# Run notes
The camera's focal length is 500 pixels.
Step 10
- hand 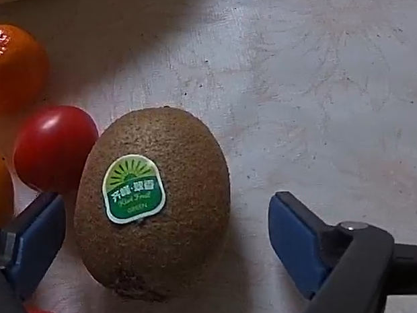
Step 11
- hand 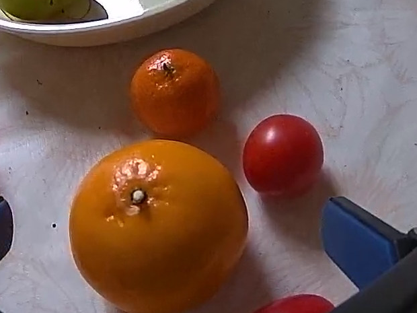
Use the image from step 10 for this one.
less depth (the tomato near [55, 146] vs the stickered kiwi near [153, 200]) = stickered kiwi
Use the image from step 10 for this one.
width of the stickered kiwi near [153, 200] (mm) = 45
